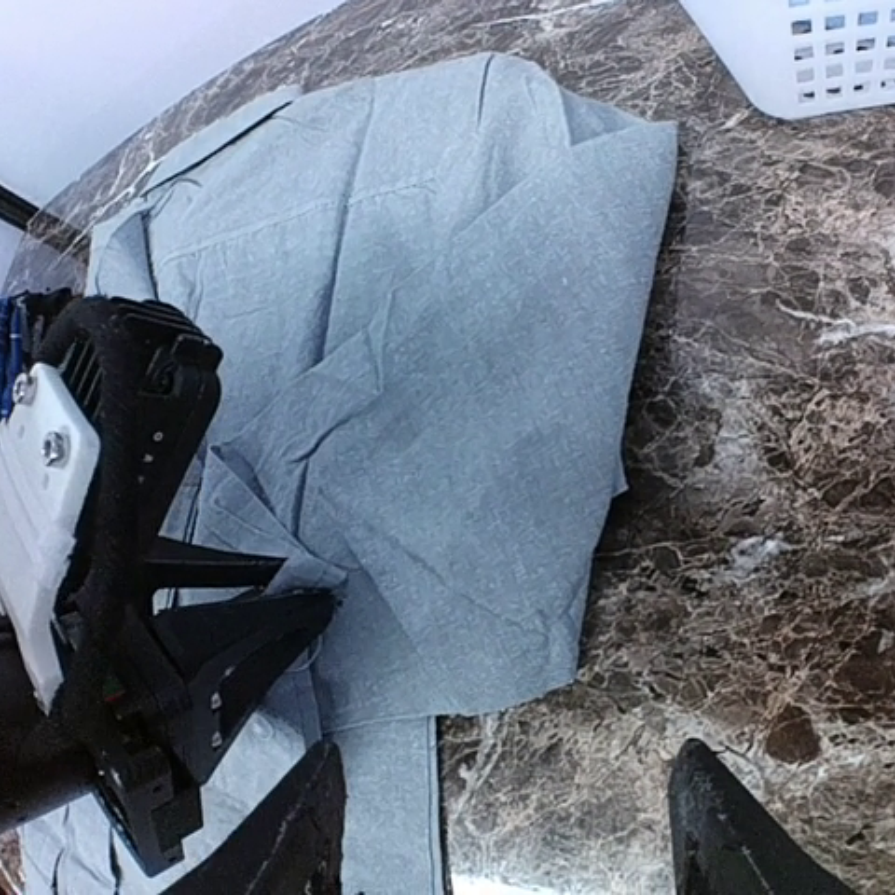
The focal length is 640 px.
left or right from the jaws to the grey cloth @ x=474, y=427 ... left
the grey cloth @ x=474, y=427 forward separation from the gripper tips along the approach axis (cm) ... 12.8
